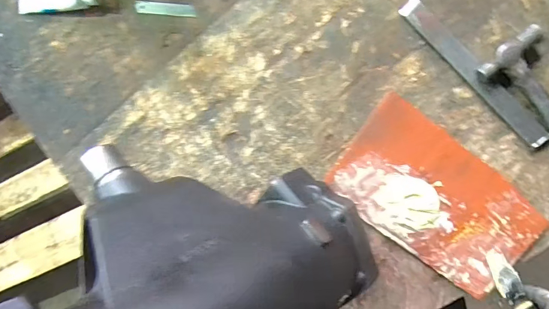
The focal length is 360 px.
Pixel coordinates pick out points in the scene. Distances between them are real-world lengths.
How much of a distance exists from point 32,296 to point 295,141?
108.9cm

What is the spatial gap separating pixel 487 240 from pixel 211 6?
55.1cm

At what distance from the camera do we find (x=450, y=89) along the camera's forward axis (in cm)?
54.2

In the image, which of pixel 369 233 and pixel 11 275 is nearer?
pixel 369 233

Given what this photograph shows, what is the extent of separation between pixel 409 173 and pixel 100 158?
434mm

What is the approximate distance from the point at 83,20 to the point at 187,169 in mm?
290

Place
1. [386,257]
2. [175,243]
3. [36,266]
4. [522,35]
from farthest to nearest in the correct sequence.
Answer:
[36,266] → [386,257] → [522,35] → [175,243]

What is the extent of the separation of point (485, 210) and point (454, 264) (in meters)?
0.09

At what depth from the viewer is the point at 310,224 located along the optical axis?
0.42 m

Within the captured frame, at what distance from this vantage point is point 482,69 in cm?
51.0

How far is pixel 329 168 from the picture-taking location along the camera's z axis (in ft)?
1.89

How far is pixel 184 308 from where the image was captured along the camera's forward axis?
0.30m

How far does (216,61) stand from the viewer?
1.894 feet

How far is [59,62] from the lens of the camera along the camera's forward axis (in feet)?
1.95

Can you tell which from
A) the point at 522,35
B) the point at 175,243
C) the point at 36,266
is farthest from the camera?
the point at 36,266

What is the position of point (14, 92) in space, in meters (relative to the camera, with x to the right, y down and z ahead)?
(-0.463, -0.110, 0.629)

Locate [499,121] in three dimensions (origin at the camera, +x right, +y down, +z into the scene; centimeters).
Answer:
(32.7, -4.8, 53.7)

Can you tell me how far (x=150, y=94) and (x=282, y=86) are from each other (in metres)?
0.22

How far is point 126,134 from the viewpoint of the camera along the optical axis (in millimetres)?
604

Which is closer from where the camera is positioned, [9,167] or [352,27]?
[352,27]

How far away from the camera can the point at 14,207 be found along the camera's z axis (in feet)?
3.36

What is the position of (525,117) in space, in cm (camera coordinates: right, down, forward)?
(35.5, -5.2, 52.5)
